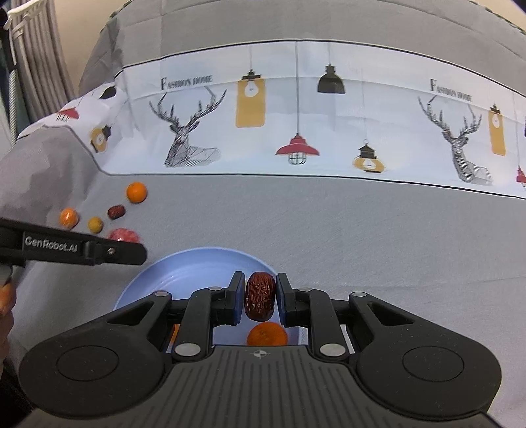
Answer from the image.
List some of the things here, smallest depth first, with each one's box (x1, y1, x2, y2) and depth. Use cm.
- red round fruit: [108, 228, 140, 243]; 18.9 cm
- orange fruit: [247, 322, 288, 346]; 20.2 cm
- blue plate: [114, 247, 299, 345]; 27.9 cm
- small yellow fruit: [88, 217, 104, 234]; 34.1 cm
- orange fruit: [60, 207, 80, 229]; 35.5 cm
- orange fruit: [127, 182, 148, 203]; 38.6 cm

